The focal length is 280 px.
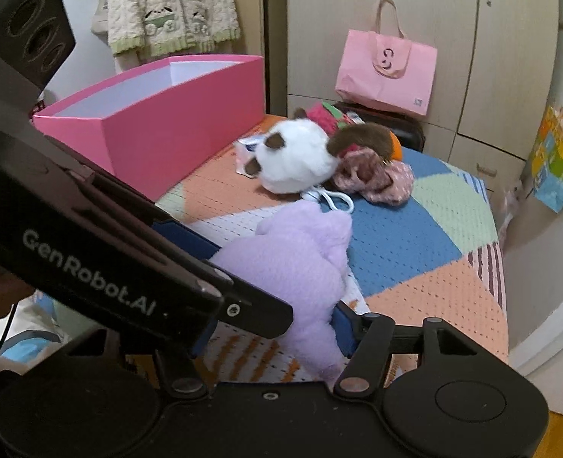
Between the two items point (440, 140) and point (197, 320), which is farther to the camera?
point (440, 140)

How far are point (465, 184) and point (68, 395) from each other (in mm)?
435

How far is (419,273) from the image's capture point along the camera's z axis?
0.22 meters

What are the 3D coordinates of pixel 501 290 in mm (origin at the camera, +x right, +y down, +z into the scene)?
(208, 55, 202)

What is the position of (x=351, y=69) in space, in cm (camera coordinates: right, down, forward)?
(24.0, -54.0, 82.9)

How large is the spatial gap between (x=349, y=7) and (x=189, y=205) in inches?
38.55

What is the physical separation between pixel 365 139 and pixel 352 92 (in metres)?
0.76

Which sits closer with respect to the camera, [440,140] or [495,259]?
[495,259]

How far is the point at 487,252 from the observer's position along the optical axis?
0.24m

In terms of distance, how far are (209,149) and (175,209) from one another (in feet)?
0.36

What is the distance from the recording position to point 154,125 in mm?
244

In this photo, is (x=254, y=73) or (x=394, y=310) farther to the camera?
(x=254, y=73)

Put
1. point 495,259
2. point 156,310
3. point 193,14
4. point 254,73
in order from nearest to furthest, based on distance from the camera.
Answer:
1. point 156,310
2. point 495,259
3. point 254,73
4. point 193,14

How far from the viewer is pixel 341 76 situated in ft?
2.78

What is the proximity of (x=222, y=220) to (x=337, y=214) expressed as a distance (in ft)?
0.39

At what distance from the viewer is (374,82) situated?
0.81 meters

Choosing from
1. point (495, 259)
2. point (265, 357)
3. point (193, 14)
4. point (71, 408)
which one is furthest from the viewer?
point (193, 14)

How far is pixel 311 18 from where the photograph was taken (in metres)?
0.85

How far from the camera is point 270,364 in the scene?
6.32 inches

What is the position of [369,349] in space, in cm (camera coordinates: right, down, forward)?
(2.6, 3.4, 7.3)

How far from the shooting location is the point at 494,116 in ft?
2.56

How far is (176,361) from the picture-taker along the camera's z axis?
65 millimetres

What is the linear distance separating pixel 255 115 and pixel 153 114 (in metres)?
0.21
